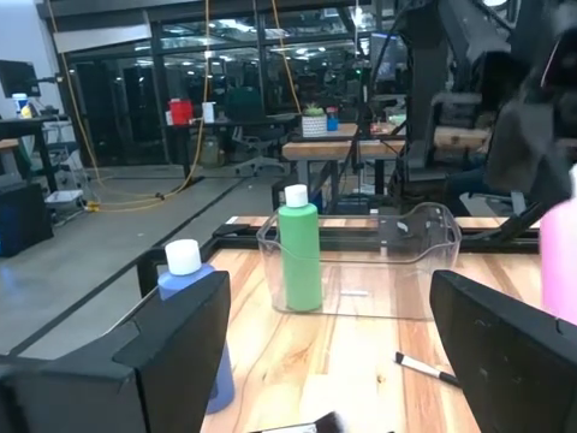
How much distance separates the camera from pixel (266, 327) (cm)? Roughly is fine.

49 cm.

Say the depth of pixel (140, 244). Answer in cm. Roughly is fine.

306 cm.

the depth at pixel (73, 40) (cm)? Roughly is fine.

481 cm.

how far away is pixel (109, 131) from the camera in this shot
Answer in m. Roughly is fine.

5.01 m.

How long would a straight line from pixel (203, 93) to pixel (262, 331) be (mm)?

4639 mm.

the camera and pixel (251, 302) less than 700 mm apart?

Yes.

